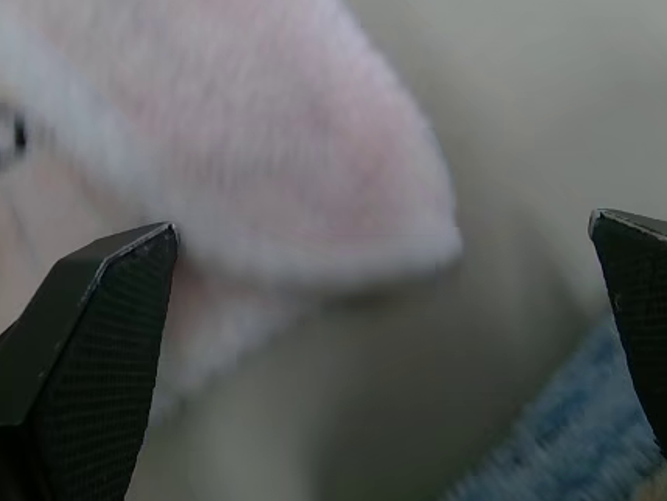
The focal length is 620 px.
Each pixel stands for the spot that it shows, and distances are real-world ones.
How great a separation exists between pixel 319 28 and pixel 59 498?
0.324ft

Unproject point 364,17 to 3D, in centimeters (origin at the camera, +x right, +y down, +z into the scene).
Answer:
(0.7, -5.3, 13.5)

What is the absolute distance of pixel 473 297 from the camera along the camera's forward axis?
138mm

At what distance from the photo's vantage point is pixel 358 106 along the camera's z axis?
127mm

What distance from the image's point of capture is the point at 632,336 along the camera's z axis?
0.092 metres

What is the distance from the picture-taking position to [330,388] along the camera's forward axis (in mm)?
119

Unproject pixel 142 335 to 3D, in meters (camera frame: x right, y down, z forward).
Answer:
(-0.026, 0.011, 0.085)

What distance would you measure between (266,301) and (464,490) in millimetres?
53

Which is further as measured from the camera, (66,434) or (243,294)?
(243,294)

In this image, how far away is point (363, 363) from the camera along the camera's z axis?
122mm

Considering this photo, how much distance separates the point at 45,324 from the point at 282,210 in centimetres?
5.5

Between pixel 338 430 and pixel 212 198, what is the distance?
1.95 inches

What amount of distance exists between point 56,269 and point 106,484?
2.6cm

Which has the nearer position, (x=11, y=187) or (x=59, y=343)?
(x=59, y=343)

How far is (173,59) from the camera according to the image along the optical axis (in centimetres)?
10.6

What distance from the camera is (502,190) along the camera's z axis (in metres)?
0.149

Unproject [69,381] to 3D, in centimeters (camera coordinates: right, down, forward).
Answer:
(-2.7, 1.4, 6.4)

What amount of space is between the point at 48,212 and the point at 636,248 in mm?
89

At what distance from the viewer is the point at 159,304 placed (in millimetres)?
91

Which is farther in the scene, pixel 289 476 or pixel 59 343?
pixel 289 476

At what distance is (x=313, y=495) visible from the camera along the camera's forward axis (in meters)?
0.115
